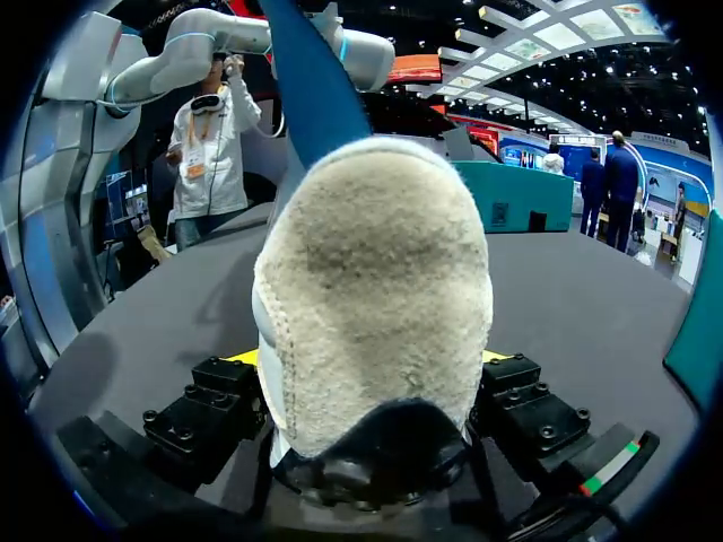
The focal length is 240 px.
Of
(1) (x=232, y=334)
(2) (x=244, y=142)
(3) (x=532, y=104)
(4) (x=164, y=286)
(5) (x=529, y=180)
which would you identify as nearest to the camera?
(1) (x=232, y=334)

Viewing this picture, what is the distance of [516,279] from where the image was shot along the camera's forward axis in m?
0.247

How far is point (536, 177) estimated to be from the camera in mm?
389

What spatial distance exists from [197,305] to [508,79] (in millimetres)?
7860

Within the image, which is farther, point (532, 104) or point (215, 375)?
point (532, 104)

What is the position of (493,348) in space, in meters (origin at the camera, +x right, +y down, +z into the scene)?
(0.093, 0.065, 0.150)

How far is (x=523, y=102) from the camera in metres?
4.747

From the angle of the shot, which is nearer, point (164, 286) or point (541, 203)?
point (164, 286)

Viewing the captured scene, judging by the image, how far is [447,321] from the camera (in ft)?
0.176

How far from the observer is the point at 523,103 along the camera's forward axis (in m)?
4.760

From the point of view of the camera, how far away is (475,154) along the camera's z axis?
253.2 cm

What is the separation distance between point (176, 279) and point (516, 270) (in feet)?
1.548

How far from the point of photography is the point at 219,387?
0.200ft

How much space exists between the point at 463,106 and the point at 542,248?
661.4cm

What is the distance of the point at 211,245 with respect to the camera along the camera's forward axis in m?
0.411

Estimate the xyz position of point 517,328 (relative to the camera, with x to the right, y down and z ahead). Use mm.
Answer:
(127, 57, 166)

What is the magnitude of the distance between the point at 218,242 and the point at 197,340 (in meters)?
0.336

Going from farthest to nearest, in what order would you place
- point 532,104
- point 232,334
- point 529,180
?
point 532,104
point 529,180
point 232,334

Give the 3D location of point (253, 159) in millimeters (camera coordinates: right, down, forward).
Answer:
(-1242, -1103, 2267)

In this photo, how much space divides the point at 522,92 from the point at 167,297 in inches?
318.90

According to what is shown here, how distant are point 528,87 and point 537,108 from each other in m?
0.727

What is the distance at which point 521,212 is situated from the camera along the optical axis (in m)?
0.417
